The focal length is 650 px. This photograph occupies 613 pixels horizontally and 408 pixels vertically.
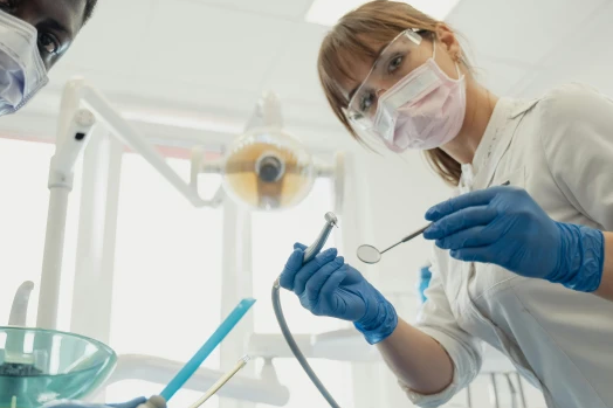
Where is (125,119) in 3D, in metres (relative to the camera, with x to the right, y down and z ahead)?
(-0.39, -0.18, 1.38)

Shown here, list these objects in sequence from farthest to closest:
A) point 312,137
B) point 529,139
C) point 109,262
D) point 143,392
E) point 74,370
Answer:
point 312,137 > point 109,262 > point 143,392 > point 529,139 > point 74,370

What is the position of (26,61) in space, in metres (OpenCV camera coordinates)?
(-0.44, -0.23, 1.02)

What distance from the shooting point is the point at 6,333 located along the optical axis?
0.83 meters

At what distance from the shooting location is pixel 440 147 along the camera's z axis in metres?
1.42

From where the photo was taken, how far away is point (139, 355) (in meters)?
1.22

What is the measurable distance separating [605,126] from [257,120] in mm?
755

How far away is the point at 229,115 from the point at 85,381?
0.96 metres

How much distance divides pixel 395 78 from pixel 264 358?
660 mm

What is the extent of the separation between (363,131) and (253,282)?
70.6 inches

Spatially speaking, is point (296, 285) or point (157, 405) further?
point (296, 285)

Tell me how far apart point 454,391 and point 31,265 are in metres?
2.16

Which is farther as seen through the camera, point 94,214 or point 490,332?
point 94,214

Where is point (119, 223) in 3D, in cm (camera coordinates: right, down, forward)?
(-88, 9, 305)

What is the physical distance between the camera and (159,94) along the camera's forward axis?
3065mm

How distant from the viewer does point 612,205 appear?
37.7 inches

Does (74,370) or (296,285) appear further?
(296,285)

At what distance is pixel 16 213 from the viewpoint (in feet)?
9.50

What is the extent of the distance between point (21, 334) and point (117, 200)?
2270 millimetres

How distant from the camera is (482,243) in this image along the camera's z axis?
2.87 ft

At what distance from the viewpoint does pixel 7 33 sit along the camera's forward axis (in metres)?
0.99

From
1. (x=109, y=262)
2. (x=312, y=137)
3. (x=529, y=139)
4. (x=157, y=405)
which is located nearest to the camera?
(x=157, y=405)

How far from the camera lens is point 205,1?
100 inches
